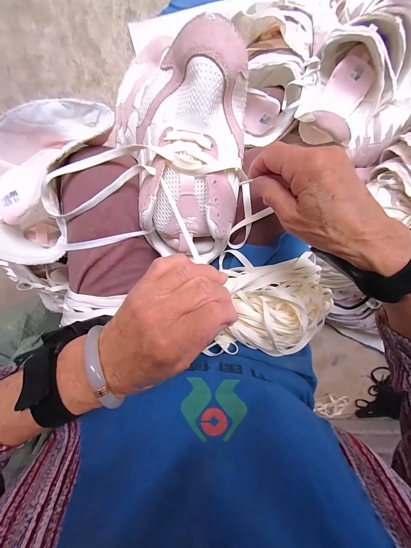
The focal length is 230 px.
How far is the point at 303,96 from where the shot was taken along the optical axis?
0.513m

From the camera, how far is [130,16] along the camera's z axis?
64.6cm

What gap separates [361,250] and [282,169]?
0.287ft

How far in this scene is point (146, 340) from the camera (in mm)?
148

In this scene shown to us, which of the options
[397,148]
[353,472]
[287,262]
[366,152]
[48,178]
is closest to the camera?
[353,472]

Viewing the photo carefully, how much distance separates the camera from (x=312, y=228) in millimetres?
184

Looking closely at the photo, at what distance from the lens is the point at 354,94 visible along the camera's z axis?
1.694 ft

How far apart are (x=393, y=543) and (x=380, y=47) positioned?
0.718 meters

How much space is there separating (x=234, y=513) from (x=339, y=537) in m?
0.063

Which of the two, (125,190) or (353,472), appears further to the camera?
(125,190)

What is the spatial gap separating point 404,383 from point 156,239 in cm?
31.2

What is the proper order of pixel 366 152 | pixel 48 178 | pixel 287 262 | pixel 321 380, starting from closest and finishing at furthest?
pixel 48 178 → pixel 287 262 → pixel 366 152 → pixel 321 380

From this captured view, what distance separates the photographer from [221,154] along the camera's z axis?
240 mm

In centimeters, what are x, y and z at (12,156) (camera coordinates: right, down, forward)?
(-25.5, -15.5, 30.1)

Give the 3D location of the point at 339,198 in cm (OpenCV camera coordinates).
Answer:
(9.9, -5.6, 16.8)

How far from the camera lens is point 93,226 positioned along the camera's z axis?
259 millimetres

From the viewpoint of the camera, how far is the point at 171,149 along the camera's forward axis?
8.93 inches

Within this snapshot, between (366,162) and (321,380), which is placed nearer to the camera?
(366,162)

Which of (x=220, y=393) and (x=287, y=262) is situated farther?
(x=287, y=262)

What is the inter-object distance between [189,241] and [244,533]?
0.210m

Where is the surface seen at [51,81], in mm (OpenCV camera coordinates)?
(-423, -529, 628)

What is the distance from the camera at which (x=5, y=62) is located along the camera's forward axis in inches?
24.78

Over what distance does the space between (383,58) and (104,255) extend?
65.2 cm
